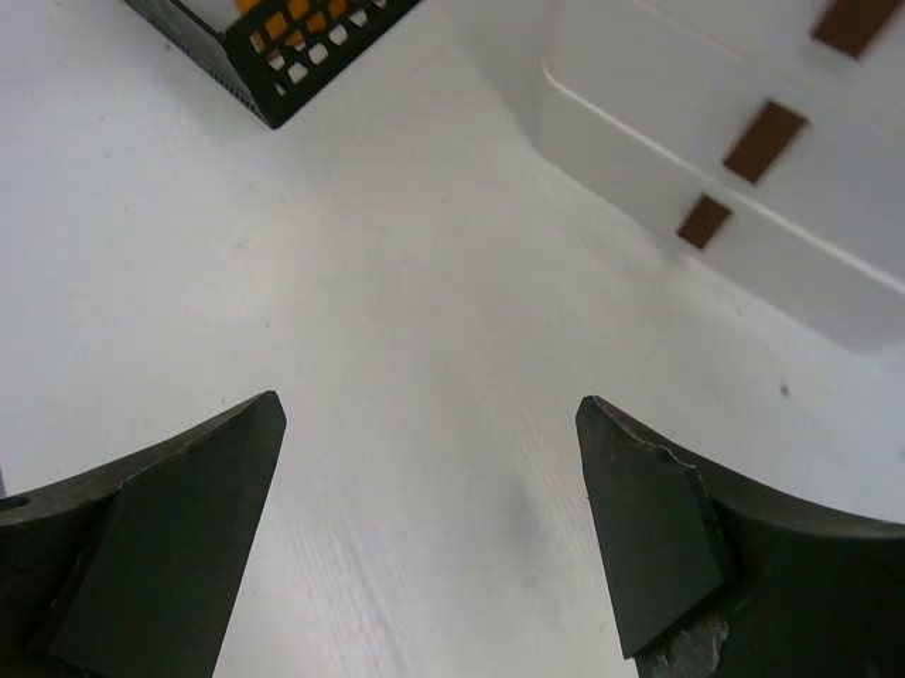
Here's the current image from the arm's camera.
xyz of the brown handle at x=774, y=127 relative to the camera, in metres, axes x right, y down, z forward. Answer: 0.143, -0.098, 0.244
